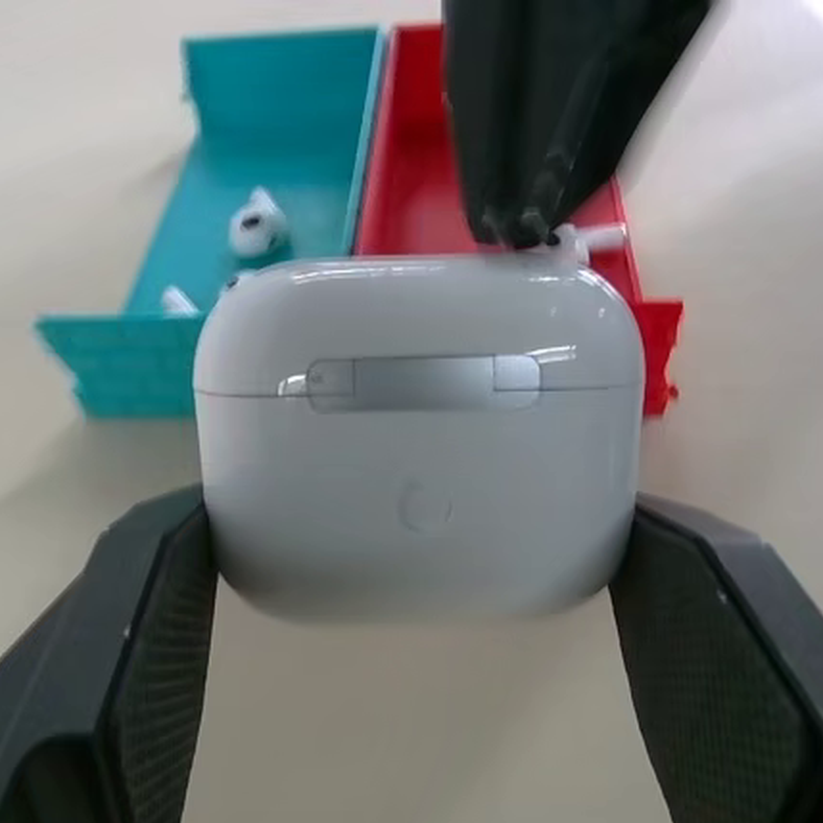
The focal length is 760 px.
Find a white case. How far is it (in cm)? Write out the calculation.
Pixel: (421, 442)
Edge pixels: (202, 461), (641, 414)
Size in pixels = √((641 − 202)² + (461 − 414)²) = 442 px
Actual size ≈ 5.1 cm
Distance from the camera = focal length × actual size / size in pixels = 760 × 5.1 / 442 = 8.8 cm
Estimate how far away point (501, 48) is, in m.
0.09
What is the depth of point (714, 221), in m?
0.27
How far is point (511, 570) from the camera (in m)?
0.09
